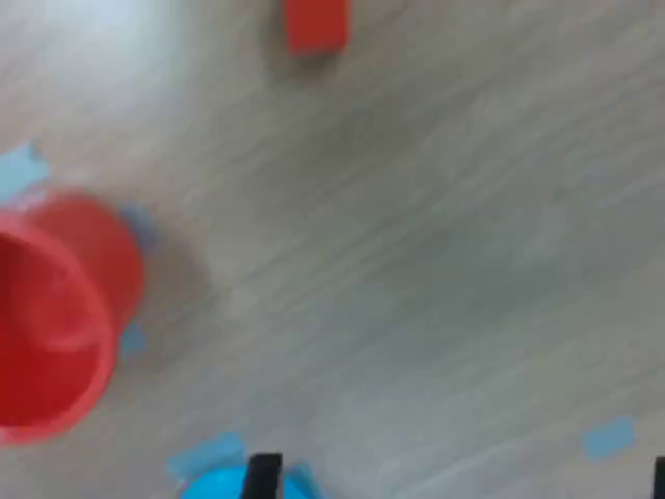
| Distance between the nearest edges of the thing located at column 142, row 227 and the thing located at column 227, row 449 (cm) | 11 |
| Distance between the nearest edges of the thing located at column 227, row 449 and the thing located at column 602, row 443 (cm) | 19 |
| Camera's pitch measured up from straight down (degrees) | 19 |
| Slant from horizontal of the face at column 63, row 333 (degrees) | 11 |
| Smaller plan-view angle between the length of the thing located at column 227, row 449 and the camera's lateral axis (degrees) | 22 |
